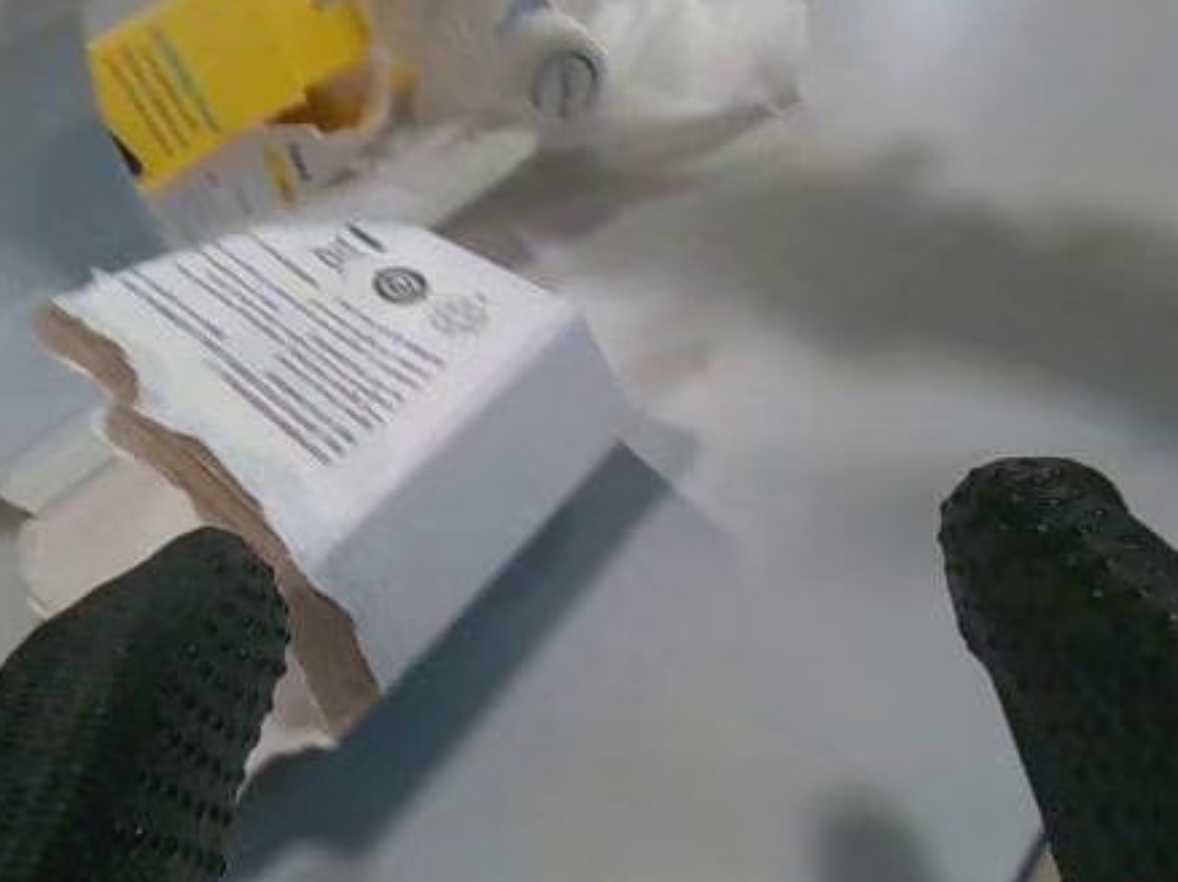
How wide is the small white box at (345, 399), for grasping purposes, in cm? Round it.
Approx. 8 cm
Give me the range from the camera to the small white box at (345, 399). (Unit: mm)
Approx. 178 mm
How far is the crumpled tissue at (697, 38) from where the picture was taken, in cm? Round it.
Approx. 31 cm
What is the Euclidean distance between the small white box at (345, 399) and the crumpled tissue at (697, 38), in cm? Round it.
Approx. 19 cm
